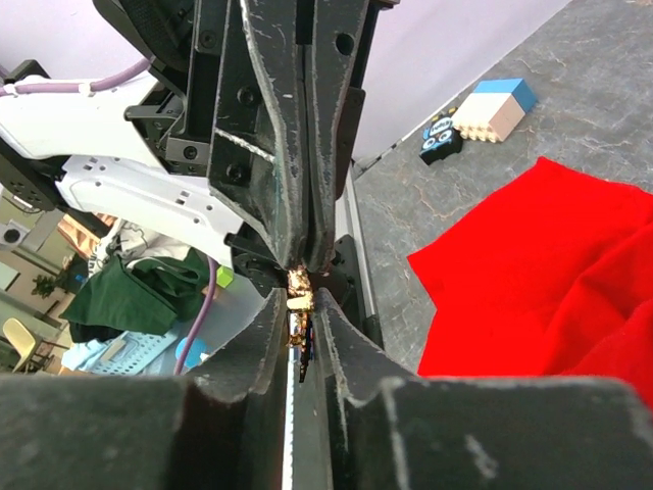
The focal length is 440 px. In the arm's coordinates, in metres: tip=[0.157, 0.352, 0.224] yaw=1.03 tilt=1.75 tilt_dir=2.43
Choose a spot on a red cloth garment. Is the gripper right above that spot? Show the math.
Red cloth garment: at (579, 278)
Going straight down, the gripper lands at: (548, 488)
Error right in the image: about 0.074 m
Error up in the image: about 0.100 m
Image right, in the arm's axes = (cos(yaw), sin(yaw)) = (cos(1.03), sin(1.03)) = (0.515, 0.857)
Image up, in the arm's axes = (-sin(yaw), cos(yaw)) = (-0.857, 0.515)
Move = error right * image right + error up * image up = 0.074 * (0.515, 0.857) + 0.100 * (-0.857, 0.515) = (-0.048, 0.115) m
Goal = tip + move = (0.157, 0.352) + (-0.048, 0.115) = (0.109, 0.467) m
Length of the move = sqrt((-0.048)^2 + 0.115^2) = 0.125 m
Lined up (within 0.02 m)? 0.125 >= 0.02, so no
